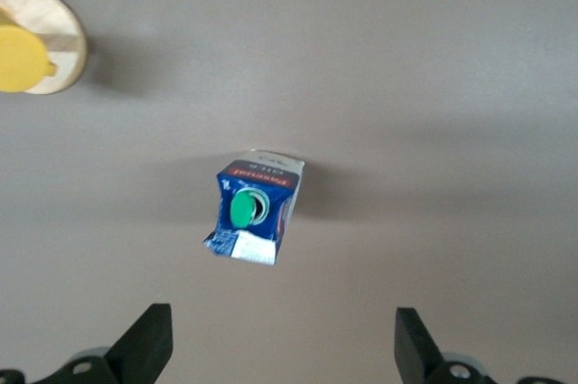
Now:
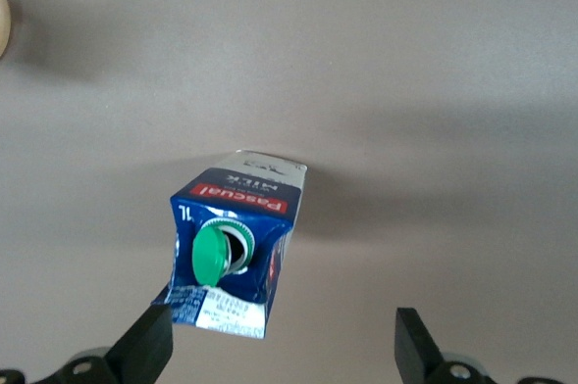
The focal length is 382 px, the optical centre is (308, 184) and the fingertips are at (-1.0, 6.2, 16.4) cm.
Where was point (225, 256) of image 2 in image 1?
[253, 209]
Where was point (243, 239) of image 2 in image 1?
[263, 201]
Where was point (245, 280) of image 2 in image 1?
[263, 226]
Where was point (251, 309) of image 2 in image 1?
[267, 244]
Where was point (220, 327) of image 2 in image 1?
[246, 257]
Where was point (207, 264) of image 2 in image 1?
[240, 214]
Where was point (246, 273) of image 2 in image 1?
[264, 222]
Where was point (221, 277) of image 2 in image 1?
[248, 224]
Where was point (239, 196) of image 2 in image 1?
[259, 176]
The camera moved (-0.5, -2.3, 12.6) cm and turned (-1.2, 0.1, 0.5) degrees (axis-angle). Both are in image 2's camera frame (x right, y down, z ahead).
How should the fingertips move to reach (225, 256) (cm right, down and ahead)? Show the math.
In image 1: (253, 209)
Lens distortion: small
Without the rotation = (253, 209) rotated by (1.2, -0.1, -0.5) degrees = (253, 201)
Shift in y = 201 - 256 = -55 px
Pixels from centre = 201 - 184 = 17 px
Depth = (focal length * move down - pixels from centre * move ahead) / shift = (382 * (-2.3) - 17 * 12.6) / (-55) = (-878.6 - 214.2) / (-55) = -1092.8 / (-55) = 19.9 cm
Right of the camera = (x - centre x) * depth / focal length = (225 - 308) * 19.9 / 382 = -4.3 cm
Down from the camera = (y - centre y) * depth / focal length = (256 - 184) * 19.9 / 382 = 3.8 cm
Offset = (right, down, depth) - fingertips = (-4.3, 3.8, 19.9) - (-1.0, 6.2, 16.4) = (-3.3, -2.4, 3.5) cm
Is that point where the fingertips would close? no
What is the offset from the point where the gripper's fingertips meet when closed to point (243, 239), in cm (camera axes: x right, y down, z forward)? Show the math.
In image 1: (263, 201)
Lens distortion: small
Without the rotation = (263, 201) rotated by (1.2, -0.1, -0.5) degrees = (262, 193)
Shift in y = 193 - 239 = -46 px
Pixels from centre = 193 - 184 = 9 px
Depth = (focal length * move down - pixels from centre * move ahead) / shift = (382 * (-2.3) - 9 * 12.6) / (-46) = (-878.6 - 113.4) / (-46) = -992 / (-46) = 21.6 cm
Right of the camera = (x - centre x) * depth / focal length = (243 - 308) * 21.6 / 382 = -3.7 cm
Down from the camera = (y - centre y) * depth / focal length = (239 - 184) * 21.6 / 382 = 3.1 cm
Offset = (right, down, depth) - fingertips = (-3.7, 3.1, 21.6) - (-1.0, 6.2, 16.4) = (-2.7, -3.1, 5.2) cm
Is that point where the fingertips would close? no
